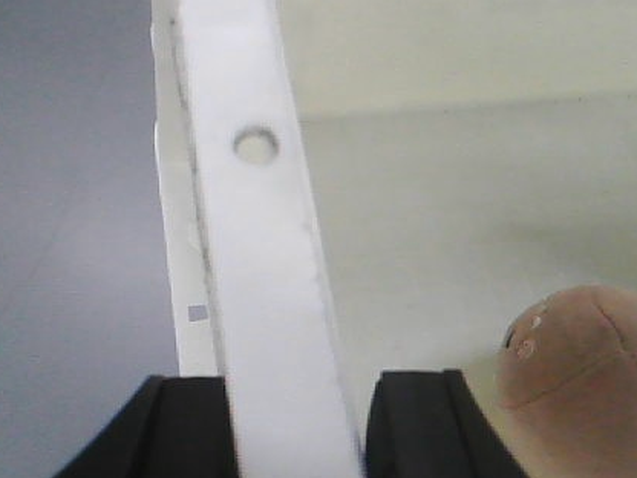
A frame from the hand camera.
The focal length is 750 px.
What depth would a depth sensor at the camera report for the point at pixel (613, 411)?
24.6 cm
The spot at (587, 297) nearer to the lens than the spot at (222, 339)? Return a boolean.
False
Is the gap between the camera and the spot at (329, 193) smaller than 14 cm? Return a boolean.
False
What's the distance to the spot at (529, 360) from the camera position?
26.5 cm
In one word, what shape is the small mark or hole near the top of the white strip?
Round
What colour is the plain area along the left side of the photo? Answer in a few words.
Bluish grey
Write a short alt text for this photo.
Gripper over a white edge, brownish-pink object nearby
